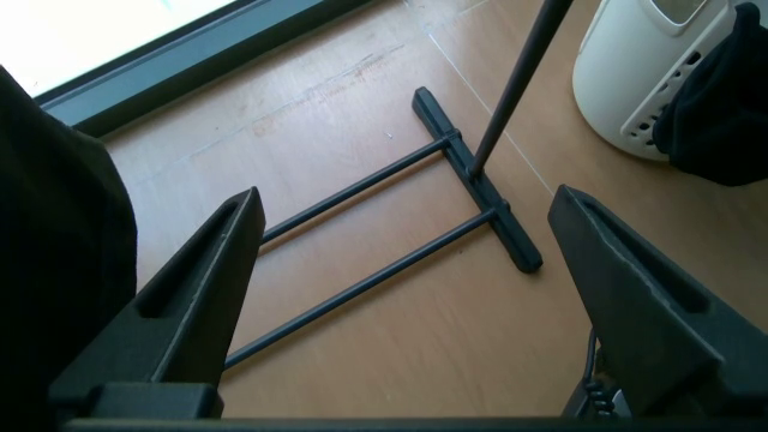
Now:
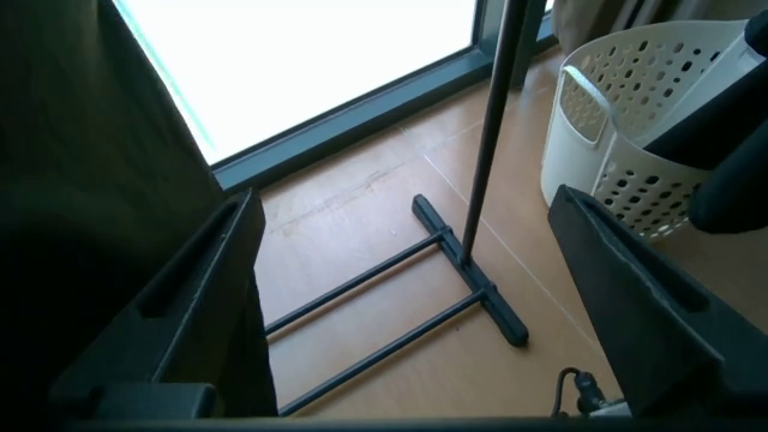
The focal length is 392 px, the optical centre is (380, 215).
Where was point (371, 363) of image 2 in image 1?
[361, 289]
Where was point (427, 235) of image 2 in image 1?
[431, 140]
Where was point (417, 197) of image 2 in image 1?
[419, 90]
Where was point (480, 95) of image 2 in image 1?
out of view
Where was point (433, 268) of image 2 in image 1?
[436, 180]
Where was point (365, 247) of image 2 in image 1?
[355, 152]
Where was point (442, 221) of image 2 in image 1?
[449, 122]
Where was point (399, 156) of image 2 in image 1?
[398, 35]
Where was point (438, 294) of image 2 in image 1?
[441, 211]
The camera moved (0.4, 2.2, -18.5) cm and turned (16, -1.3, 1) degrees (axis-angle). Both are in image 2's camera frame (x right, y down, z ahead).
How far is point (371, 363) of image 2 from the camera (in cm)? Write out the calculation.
In image 1: (361, 289)
Lens distortion: small
Corrected for the turn = (361, 289) rotated by (-16, 1.3, -1) degrees = (371, 412)
Parallax in y = 412 - 363 = 49 px
Pixels from centre = 412 - 215 = 197 px
Depth = (focal length * move down - pixels from centre * move ahead) / parallax = (392 * 2.2 - 197 * (-18.5)) / 49 = (862.4 - (-3644.5)) / 49 = 4506.9 / 49 = 92.0 cm
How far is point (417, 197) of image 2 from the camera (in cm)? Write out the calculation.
In image 1: (419, 90)
Lens distortion: small
Corrected for the turn = (419, 90) rotated by (-16, 1.3, -1) degrees = (425, 203)
Parallax in x = 425 - 417 = 8 px, too small to triangulate
Estimated depth: about 117.7 cm
